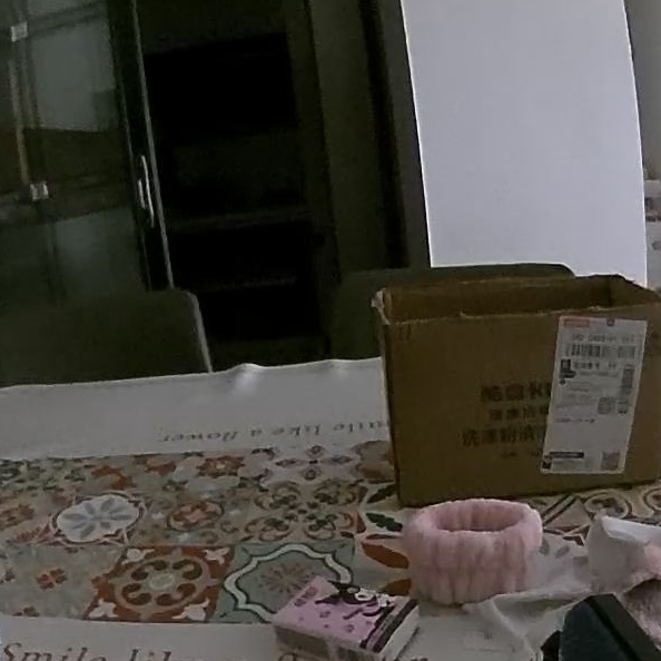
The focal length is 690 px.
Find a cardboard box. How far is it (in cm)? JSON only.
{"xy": [494, 408], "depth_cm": 50.1}
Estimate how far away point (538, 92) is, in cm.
150.9
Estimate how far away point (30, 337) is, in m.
1.065
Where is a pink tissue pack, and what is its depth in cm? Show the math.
Position in the image: (345, 624)
Endpoints: (280, 610), (409, 640)
Apparent size = sqrt((409 - 280)^2 + (640 - 610)^2) = 132 px
Real size ≈ 7.7 cm
Depth = focal length * real size / apparent size = 690 * 7.7 / 132 = 40.2 cm
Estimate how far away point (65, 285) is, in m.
1.989
